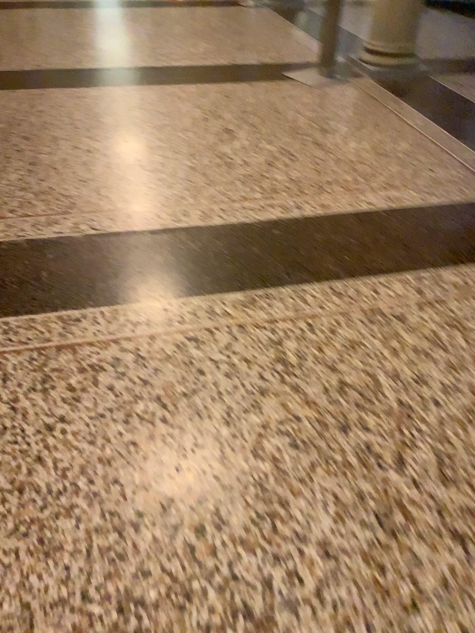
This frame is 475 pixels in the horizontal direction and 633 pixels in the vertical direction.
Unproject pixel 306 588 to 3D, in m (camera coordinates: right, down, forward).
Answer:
(0.16, 0.62, 1.17)

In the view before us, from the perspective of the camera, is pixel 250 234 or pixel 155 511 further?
pixel 250 234

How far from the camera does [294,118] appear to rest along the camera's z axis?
373 centimetres

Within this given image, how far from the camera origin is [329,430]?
5.00ft

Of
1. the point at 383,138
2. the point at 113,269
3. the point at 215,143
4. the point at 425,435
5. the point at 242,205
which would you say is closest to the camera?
the point at 425,435

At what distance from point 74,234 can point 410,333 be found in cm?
147

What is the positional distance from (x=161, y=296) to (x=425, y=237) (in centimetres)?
129

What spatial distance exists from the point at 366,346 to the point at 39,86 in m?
3.62

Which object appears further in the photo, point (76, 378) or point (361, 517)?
point (76, 378)

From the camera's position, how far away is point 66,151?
122 inches

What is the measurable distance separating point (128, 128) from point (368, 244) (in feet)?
6.24

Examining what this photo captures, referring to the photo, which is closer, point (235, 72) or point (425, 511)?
point (425, 511)

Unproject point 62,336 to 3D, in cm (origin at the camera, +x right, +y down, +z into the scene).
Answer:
(-60, 9, 180)

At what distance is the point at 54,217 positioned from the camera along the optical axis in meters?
2.44

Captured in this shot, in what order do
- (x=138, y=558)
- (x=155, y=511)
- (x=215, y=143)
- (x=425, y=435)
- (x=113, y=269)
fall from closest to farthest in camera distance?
(x=138, y=558)
(x=155, y=511)
(x=425, y=435)
(x=113, y=269)
(x=215, y=143)

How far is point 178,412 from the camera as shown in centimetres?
155

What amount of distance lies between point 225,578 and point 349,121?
3312mm

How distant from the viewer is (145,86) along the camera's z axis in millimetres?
4289

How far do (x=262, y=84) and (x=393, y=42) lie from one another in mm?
1124

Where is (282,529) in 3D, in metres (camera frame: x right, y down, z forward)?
(0.11, 0.53, 1.28)

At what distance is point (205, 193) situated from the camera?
2717 millimetres

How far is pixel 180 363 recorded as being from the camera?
172 centimetres

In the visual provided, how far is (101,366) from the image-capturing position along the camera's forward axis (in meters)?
1.70
